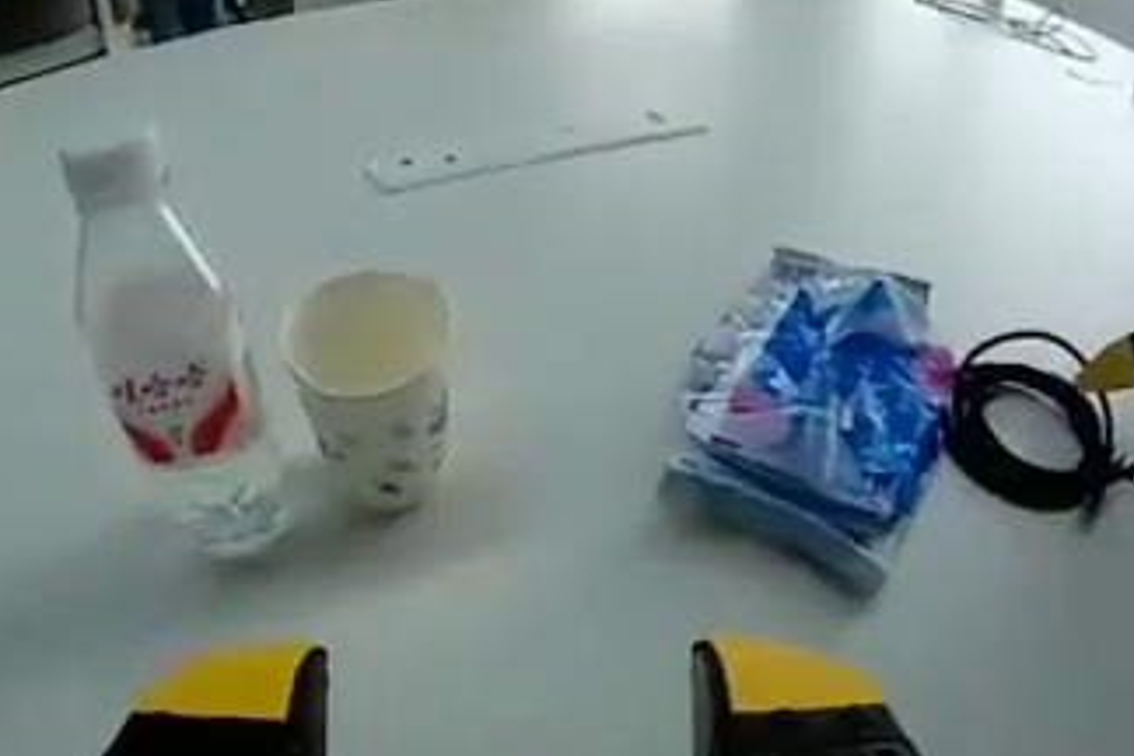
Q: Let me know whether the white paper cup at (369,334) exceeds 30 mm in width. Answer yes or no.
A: Yes.
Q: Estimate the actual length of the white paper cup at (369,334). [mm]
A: 93 mm.
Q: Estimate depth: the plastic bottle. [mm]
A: 208 mm.
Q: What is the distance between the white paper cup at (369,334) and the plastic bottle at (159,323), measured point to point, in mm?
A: 103 mm.
